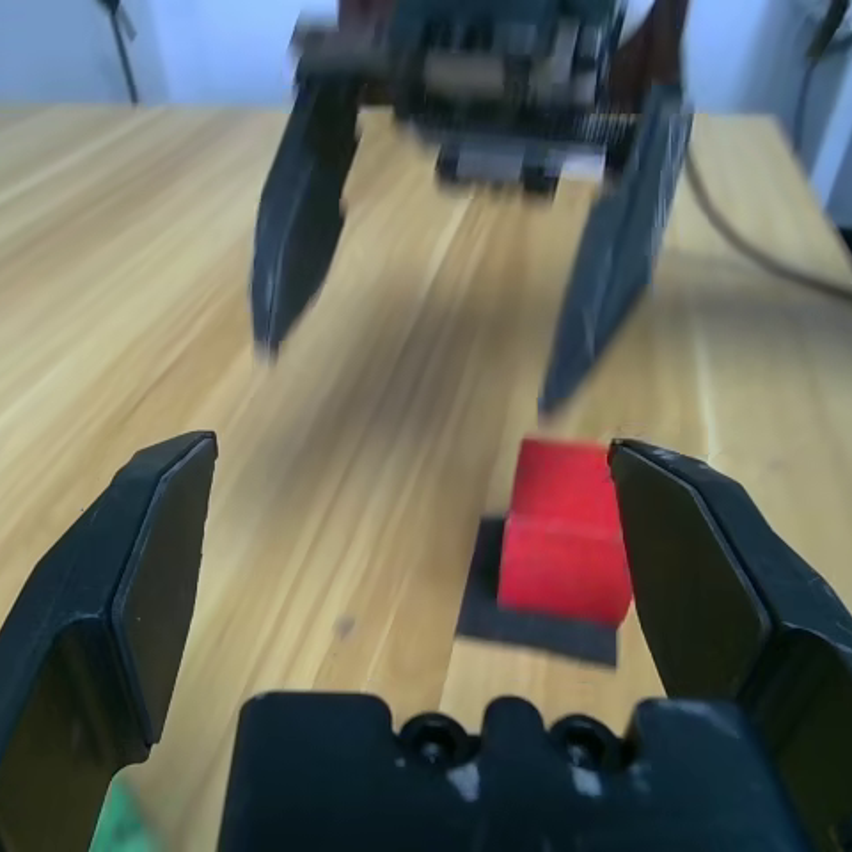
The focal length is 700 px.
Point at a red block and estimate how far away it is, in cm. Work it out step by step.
Position in the image: (563, 545)
Edge pixels: (561, 616), (582, 447)
Apparent size = sqrt((582 - 561)^2 + (616 - 447)^2) = 170 px
Real size: about 5.5 cm
Depth = focal length * real size / apparent size = 700 * 5.5 / 170 = 22.6 cm
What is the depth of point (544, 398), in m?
0.161
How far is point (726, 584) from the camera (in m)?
0.086
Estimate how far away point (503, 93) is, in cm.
18.3
